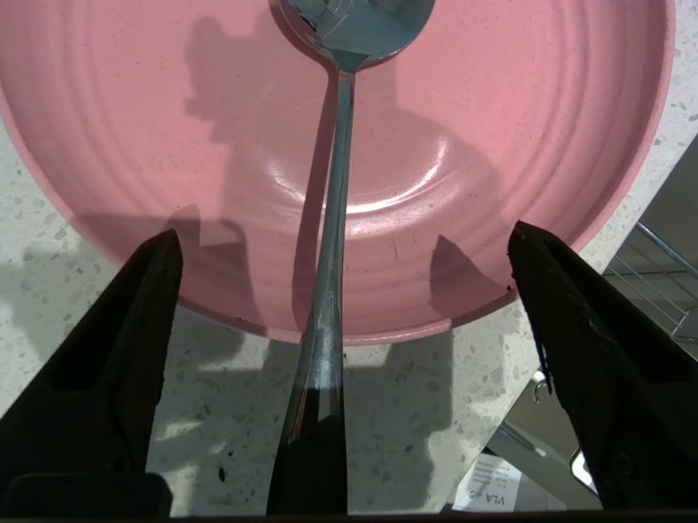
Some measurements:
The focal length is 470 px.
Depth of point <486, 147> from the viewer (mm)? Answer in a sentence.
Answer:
Point <486, 147> is at a depth of 160 mm.
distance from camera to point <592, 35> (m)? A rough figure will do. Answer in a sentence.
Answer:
From the viewpoint of this photo, point <592, 35> is 0.16 m away.
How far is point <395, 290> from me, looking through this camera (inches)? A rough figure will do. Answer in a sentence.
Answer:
Point <395, 290> lies at roughly 6 in from the camera.
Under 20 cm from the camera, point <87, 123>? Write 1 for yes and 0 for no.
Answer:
1
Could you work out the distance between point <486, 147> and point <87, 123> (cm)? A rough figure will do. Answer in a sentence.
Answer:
Measured point to point, point <486, 147> and point <87, 123> are 13 cm apart.
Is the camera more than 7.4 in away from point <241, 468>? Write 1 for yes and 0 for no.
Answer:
0
